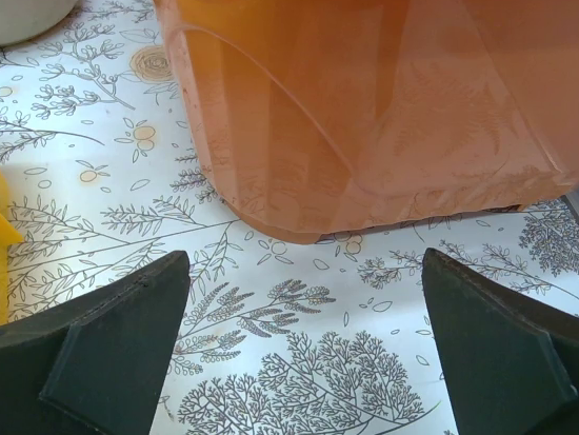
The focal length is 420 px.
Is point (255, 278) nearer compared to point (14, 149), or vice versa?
point (255, 278)

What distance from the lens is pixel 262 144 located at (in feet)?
0.522

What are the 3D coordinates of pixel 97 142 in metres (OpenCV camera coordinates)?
(-0.115, -0.045, 0.250)

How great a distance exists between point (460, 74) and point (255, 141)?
0.076 metres

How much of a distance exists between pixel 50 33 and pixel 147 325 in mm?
276

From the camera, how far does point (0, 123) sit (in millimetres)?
250

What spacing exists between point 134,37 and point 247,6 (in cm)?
23.5

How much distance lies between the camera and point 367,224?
0.710ft

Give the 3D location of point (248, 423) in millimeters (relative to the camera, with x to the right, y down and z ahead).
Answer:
(-17, 89, 180)

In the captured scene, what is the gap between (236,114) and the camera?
0.480ft

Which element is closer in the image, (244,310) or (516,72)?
(516,72)

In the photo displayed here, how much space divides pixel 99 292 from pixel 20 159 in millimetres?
178

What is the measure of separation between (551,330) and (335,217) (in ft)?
0.429

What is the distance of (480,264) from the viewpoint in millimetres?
231

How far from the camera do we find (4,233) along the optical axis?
0.191 m

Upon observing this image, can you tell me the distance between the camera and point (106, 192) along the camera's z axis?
0.765ft

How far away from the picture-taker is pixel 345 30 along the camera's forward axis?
10.8 cm

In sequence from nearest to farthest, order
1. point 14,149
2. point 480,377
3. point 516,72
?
point 480,377
point 516,72
point 14,149

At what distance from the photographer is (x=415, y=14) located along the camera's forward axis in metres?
0.104

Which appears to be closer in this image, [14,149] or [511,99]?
[511,99]

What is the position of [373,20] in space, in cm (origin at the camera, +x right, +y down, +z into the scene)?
(2.2, -5.1, 10.6)

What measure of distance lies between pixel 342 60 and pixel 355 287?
0.130 m

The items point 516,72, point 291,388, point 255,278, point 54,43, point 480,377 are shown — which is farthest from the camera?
point 54,43
